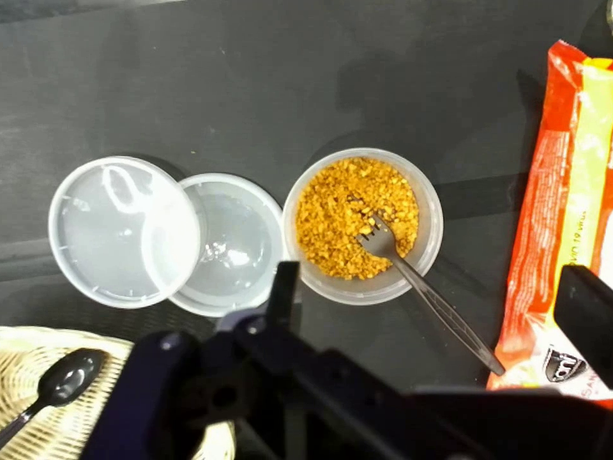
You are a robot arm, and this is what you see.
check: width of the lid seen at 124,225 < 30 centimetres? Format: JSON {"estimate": true}
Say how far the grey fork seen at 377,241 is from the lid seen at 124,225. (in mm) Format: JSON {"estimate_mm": 200}
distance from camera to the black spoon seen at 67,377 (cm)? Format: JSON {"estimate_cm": 38.3}
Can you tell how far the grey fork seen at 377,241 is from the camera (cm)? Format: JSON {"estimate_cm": 36.9}
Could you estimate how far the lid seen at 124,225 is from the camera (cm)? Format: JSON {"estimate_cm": 37.1}
